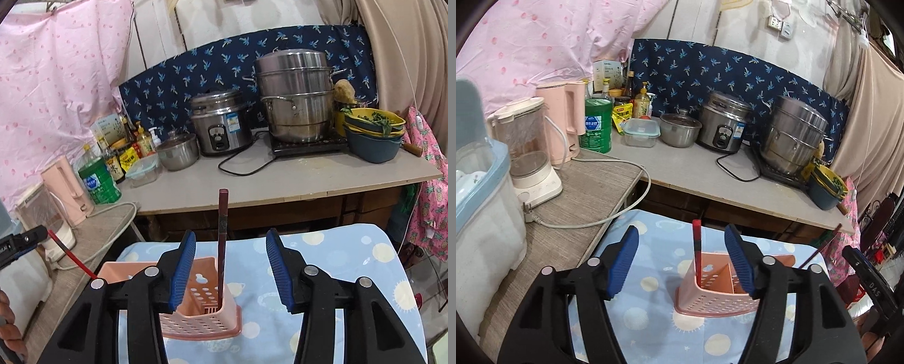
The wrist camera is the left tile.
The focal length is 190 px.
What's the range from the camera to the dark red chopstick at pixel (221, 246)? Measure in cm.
about 17.7 cm
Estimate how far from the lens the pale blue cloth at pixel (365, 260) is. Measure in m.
about 0.263 m
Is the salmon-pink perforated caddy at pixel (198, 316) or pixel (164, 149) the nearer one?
the salmon-pink perforated caddy at pixel (198, 316)
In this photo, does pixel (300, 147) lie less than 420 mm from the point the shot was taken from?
no
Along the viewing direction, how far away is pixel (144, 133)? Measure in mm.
about 924 mm
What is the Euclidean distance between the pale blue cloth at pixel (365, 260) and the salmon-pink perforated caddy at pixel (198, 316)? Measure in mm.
about 308 mm
